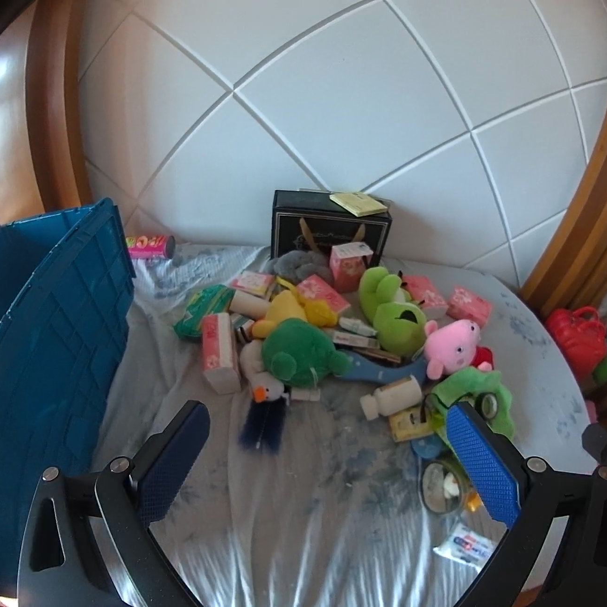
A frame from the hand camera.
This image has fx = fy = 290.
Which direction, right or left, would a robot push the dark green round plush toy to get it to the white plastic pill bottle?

right

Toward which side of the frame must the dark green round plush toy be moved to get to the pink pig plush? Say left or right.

right

